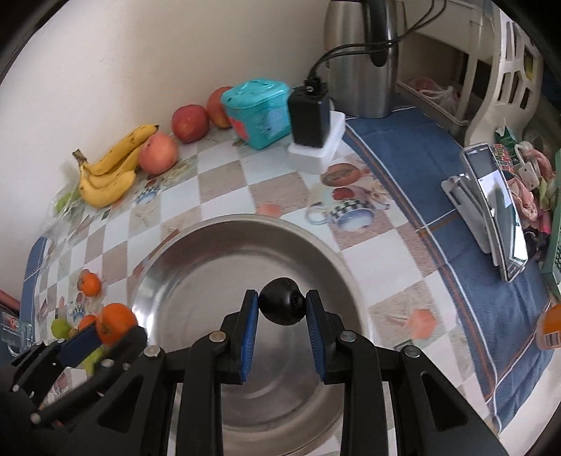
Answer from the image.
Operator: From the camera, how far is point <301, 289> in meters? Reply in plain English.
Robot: It's roughly 0.192 m from the lens.
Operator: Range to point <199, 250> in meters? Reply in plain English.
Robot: That's 0.216 m.
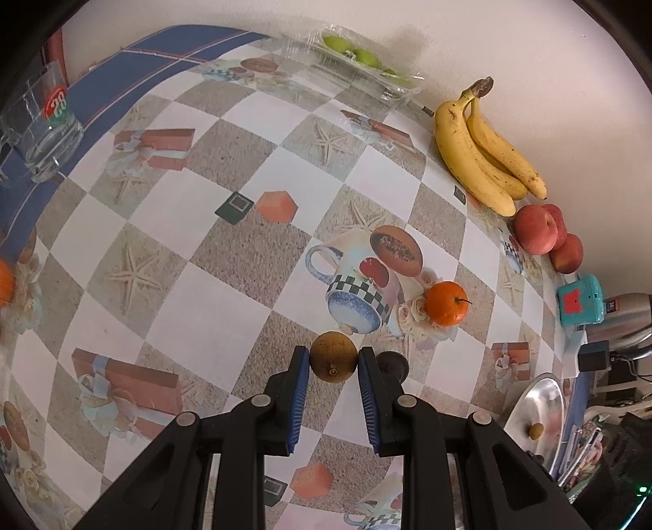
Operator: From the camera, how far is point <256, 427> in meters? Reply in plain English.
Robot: It's roughly 0.065 m from the lens.
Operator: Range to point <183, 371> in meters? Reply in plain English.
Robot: That's 0.131 m.
